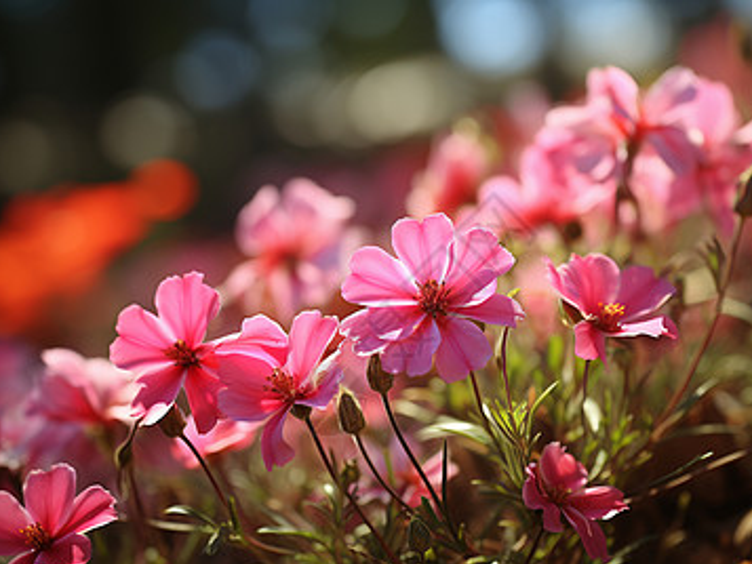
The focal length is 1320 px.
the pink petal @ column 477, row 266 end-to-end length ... 13 mm
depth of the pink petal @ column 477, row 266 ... 210 mm
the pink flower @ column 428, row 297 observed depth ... 211 mm
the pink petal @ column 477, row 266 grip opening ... 8 mm
